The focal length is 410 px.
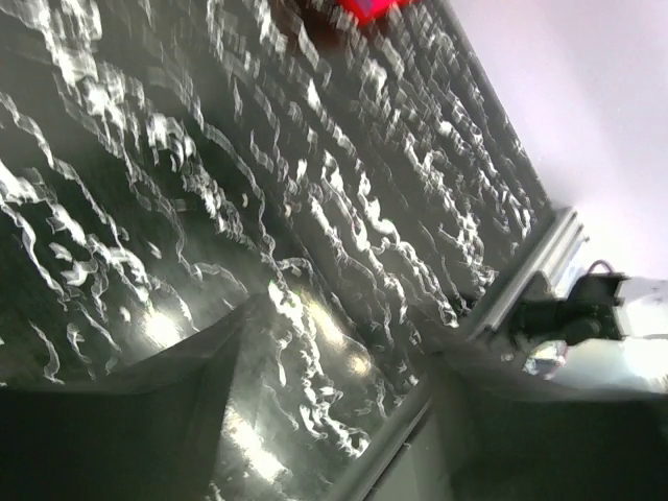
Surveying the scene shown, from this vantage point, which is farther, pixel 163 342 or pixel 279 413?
pixel 279 413

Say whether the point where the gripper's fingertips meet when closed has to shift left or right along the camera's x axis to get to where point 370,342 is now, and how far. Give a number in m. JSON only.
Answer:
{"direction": "right", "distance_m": 0.041}

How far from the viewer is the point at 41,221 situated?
31.3 centimetres

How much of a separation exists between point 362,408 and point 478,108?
526 millimetres

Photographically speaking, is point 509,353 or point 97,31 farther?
point 509,353

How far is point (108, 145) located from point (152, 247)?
96 mm

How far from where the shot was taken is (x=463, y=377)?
0.08m

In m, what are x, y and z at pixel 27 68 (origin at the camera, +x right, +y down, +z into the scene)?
(-0.250, -0.151, 0.327)

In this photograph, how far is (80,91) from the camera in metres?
0.35

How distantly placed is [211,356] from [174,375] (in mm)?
13

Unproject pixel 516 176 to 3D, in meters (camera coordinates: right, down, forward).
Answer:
(0.316, -0.136, 0.709)

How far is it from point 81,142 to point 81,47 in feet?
0.29

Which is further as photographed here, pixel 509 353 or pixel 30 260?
pixel 509 353

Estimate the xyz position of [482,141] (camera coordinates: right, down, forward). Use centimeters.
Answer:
(24.5, -18.8, 67.4)

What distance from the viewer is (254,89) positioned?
444mm

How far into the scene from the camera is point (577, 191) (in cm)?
78.3

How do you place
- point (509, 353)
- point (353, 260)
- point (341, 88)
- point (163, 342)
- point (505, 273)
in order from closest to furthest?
point (163, 342) → point (353, 260) → point (341, 88) → point (509, 353) → point (505, 273)

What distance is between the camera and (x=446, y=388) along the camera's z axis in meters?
0.08

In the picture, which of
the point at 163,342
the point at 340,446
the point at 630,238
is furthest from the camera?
the point at 630,238

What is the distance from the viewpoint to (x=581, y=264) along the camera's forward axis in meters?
0.78

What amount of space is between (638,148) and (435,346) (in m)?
0.79

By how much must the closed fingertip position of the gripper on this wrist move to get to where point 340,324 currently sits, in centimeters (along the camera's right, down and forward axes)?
(0.8, 5.8, 30.0)

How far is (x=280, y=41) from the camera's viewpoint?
1.563 feet

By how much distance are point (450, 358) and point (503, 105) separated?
0.76m

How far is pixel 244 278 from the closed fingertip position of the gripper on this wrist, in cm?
26.3

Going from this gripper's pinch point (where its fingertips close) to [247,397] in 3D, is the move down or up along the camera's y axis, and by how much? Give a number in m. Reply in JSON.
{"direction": "down", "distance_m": 0.020}

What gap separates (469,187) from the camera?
62.8cm
